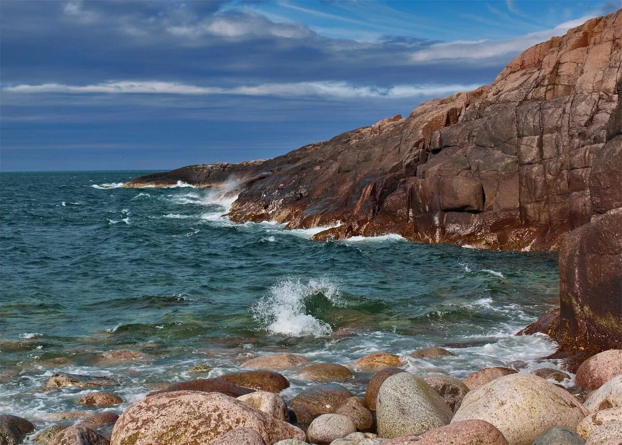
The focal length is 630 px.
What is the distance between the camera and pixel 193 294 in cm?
2119

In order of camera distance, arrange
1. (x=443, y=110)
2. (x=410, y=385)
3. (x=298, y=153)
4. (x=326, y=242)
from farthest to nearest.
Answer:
(x=298, y=153) > (x=443, y=110) > (x=326, y=242) > (x=410, y=385)

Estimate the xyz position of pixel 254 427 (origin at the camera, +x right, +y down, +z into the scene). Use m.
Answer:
(-0.74, 2.68, 8.27)

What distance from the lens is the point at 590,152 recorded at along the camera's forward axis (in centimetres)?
2569

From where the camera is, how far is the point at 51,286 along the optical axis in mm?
22641

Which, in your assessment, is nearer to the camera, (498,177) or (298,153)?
(498,177)

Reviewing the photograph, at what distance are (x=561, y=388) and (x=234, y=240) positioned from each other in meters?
27.9

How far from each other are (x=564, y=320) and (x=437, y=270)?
10.9m

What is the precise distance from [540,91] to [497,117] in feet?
14.6

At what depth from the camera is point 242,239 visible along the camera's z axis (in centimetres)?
3572

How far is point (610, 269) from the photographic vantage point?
11242 millimetres

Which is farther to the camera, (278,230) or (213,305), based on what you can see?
(278,230)

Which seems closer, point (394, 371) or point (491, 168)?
point (394, 371)

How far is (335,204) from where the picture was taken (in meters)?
37.8

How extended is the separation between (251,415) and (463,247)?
21942mm

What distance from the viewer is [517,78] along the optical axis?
36125mm

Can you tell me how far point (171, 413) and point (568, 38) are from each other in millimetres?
34521

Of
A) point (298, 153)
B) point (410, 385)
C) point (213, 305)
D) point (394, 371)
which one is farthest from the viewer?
point (298, 153)

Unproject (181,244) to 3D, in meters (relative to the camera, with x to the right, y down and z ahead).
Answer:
(-7.13, 1.21, 34.88)

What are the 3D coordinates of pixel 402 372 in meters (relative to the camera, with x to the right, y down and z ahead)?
(1.45, 2.37, 10.04)

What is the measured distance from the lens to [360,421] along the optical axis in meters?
9.37

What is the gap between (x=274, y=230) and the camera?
39250 millimetres

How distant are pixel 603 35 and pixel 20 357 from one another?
3183cm
